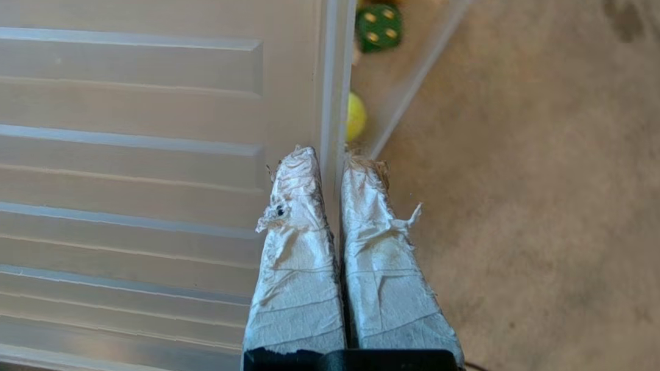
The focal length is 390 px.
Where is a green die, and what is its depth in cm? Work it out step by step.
Position in the image: (378, 22)
Endpoints: (376, 3), (382, 49)
Span in the image = √((382 - 376)² + (49 - 3)²) = 46 px
Real span ≈ 5.2 cm
Distance = focal length · real span / span in the image = 390 · 5.2 / 46 = 44.1 cm
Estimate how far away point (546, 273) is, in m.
0.569
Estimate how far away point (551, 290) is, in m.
0.574
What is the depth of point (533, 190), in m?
0.546
